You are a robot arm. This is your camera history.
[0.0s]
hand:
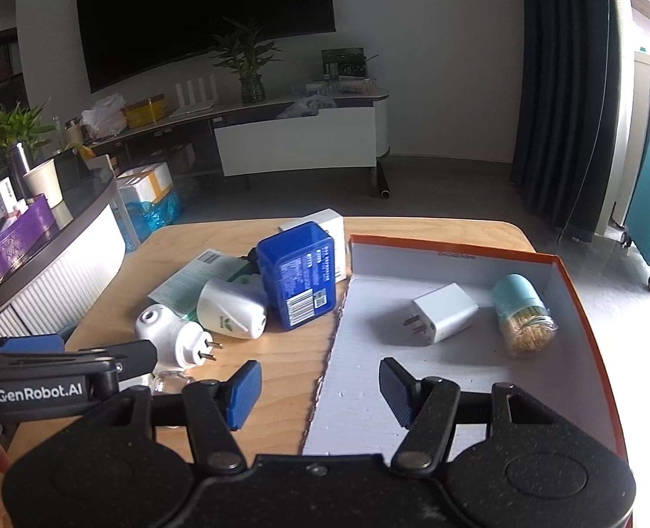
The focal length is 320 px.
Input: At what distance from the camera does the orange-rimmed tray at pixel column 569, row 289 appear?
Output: About 9.5 inches.
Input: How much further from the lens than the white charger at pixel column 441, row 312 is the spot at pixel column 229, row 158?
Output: About 35.8 inches.
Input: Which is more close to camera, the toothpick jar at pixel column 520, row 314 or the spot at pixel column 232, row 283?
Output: The toothpick jar at pixel column 520, row 314.
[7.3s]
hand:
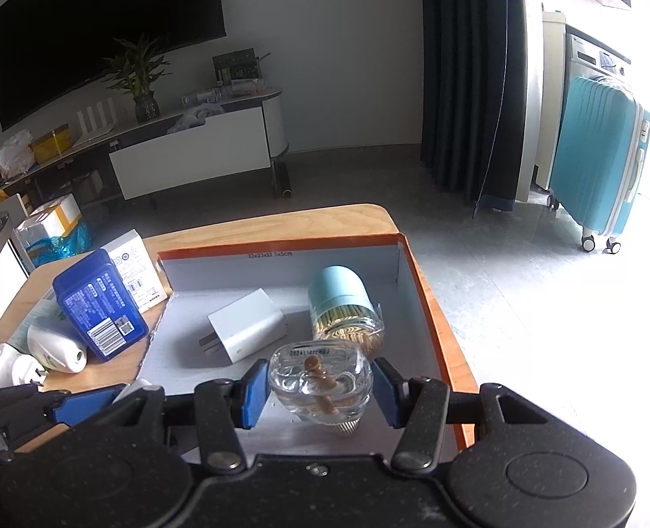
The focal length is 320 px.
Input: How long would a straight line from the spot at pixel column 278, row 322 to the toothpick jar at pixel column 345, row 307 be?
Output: About 2.1 inches.
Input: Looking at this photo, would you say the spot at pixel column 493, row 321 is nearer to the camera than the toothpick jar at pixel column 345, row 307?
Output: No.
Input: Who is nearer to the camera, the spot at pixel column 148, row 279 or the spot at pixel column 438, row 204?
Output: The spot at pixel column 148, row 279.
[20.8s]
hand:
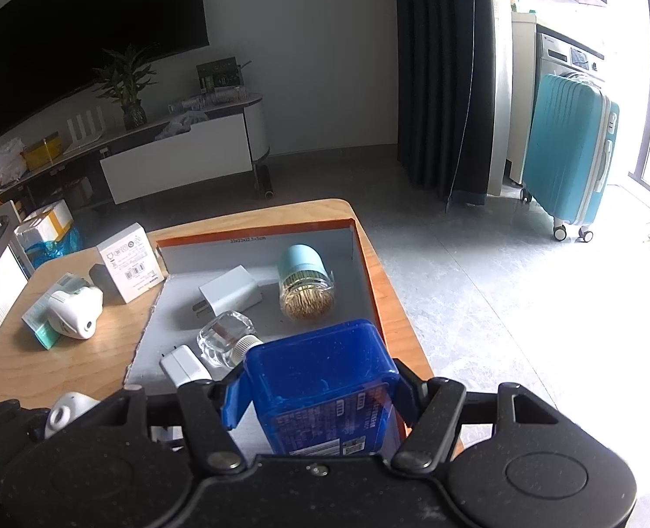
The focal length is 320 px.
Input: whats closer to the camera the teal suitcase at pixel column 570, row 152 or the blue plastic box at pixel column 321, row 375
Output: The blue plastic box.
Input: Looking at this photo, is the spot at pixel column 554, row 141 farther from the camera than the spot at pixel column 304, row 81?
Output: No.
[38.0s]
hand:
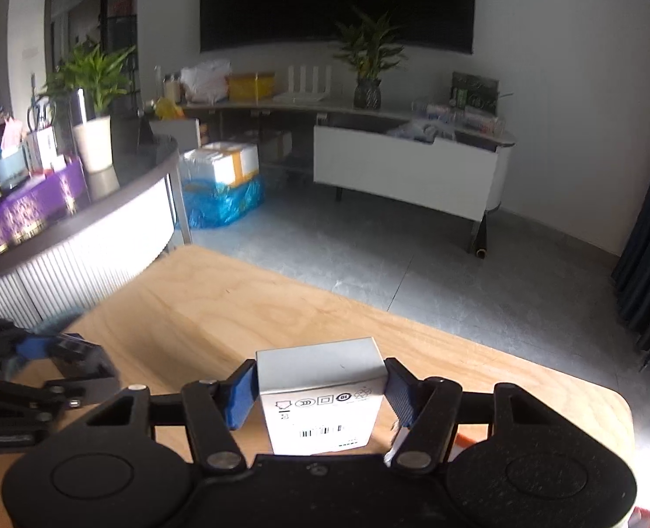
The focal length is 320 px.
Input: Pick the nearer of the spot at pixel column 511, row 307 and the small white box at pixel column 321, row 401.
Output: The small white box at pixel column 321, row 401.
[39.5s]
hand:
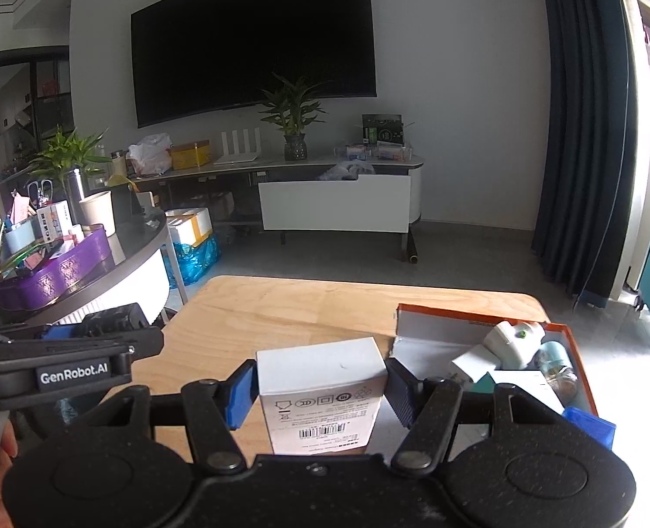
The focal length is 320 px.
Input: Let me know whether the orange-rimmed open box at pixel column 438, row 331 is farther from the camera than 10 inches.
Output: Yes.
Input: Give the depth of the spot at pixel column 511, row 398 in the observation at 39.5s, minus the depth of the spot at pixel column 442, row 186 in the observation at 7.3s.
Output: -47.4 inches.
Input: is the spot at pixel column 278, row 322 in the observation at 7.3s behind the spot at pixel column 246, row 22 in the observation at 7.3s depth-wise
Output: No.
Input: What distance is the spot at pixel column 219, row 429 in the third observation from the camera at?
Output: About 2.5 inches.
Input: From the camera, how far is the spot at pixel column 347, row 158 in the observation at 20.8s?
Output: About 64.0 inches.
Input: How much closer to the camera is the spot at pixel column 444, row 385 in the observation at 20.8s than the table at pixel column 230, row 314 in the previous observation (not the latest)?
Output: 8.4 inches.
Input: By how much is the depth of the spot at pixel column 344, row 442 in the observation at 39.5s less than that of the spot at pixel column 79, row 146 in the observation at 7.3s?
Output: 36.2 inches.
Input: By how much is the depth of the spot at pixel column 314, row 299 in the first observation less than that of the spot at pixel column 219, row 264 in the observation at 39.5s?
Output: 46.5 inches.
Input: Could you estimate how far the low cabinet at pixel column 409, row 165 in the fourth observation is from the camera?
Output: About 37.3 inches.
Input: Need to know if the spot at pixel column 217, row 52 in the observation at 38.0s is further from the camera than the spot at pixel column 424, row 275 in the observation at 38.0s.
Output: Yes.
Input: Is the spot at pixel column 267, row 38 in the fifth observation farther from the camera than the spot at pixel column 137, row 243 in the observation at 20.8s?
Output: Yes.
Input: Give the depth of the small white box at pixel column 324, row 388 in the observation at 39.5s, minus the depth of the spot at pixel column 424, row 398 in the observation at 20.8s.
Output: 1.0 inches.
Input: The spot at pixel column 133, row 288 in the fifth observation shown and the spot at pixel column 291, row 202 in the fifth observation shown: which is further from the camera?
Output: The spot at pixel column 291, row 202 in the fifth observation shown.
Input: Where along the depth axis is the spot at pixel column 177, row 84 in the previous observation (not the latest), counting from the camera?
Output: About 51.9 inches.
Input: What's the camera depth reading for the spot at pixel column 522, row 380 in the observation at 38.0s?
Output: About 9.3 inches.
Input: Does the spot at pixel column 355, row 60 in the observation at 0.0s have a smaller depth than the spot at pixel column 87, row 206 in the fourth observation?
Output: No.
